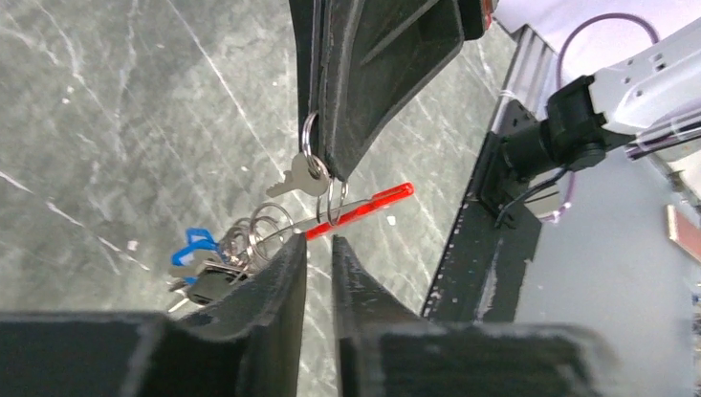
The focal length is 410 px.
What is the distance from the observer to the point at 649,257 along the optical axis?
69.3 centimetres

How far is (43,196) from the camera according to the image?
28.0 cm

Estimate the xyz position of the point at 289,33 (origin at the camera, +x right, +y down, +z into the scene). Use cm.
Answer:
(-6.5, -17.5, 43.5)

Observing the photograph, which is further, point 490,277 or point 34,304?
point 490,277

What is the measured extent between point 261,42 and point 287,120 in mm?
87

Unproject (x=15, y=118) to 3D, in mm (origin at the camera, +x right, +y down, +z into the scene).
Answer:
(-240, -57, 284)

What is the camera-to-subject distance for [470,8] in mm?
154

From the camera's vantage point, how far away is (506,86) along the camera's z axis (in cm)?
62.3

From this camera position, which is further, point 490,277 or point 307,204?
point 490,277

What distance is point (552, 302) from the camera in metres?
0.528

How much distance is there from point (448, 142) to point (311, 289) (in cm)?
26.5

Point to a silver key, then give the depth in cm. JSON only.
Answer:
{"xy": [298, 181], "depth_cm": 13.0}

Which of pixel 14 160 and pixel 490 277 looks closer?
pixel 14 160

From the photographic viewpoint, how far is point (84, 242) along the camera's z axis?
28.5 cm

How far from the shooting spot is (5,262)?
0.259 meters

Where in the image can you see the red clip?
(389, 195)

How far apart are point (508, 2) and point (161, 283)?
68.6 centimetres

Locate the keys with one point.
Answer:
[192,247]

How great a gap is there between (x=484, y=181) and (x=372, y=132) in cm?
41.3

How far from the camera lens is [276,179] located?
379mm
